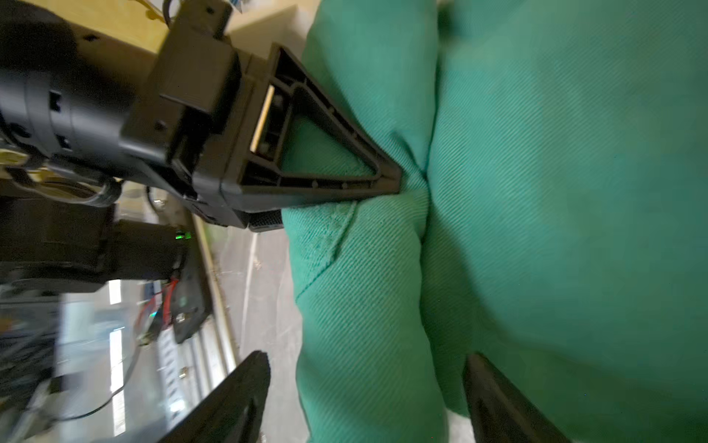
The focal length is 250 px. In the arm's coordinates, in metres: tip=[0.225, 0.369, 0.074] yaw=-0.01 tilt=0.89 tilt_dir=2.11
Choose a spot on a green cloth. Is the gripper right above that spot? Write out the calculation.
Green cloth: pixel (598, 183)
Where the gripper would land: (419, 338)
Offset right in the image ≈ 0.085 m
Offset up in the image ≈ 0.063 m
Image right, in the arm's axes = (cos(yaw), sin(yaw)) = (cos(-0.01), sin(-0.01)) = (1.000, -0.010)
Image up, in the arm's axes = (-sin(yaw), cos(yaw)) = (0.010, 1.000)
Move = offset right * image right + offset up * image up = 0.085 * (1.000, -0.010) + 0.063 * (0.010, 1.000) = (0.086, 0.062) m
Goal = tip + move = (0.225, 0.369) + (0.086, 0.062) = (0.311, 0.431) m
Distance to move = sqrt(0.086^2 + 0.062^2) = 0.106 m
Lined up (within 0.02 m)? 0.106 >= 0.02, so no
